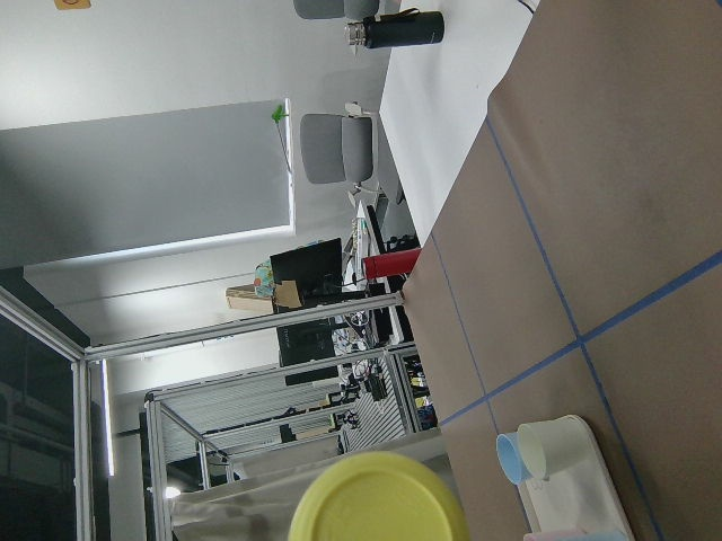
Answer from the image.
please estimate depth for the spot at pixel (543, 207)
About 75.7 centimeters from the camera.
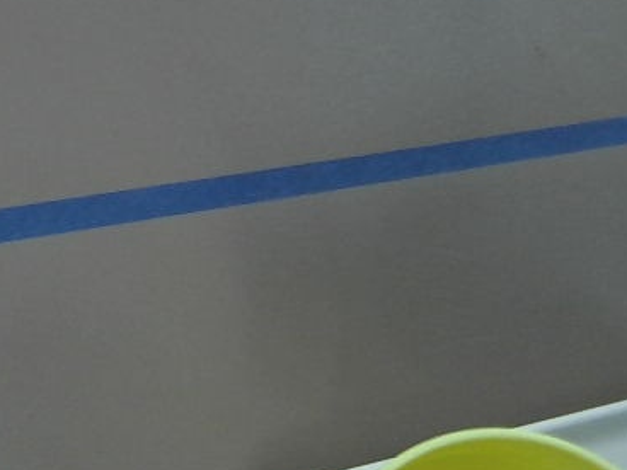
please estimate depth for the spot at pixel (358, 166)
About 26.4 centimeters from the camera.
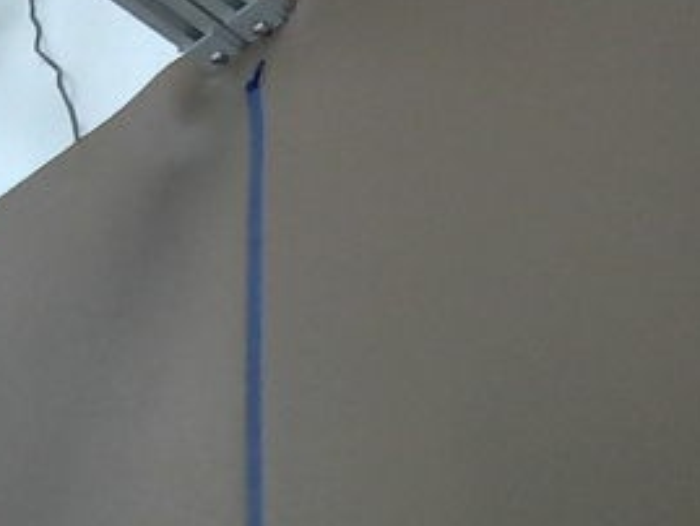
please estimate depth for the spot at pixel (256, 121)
About 63.1 centimeters from the camera.
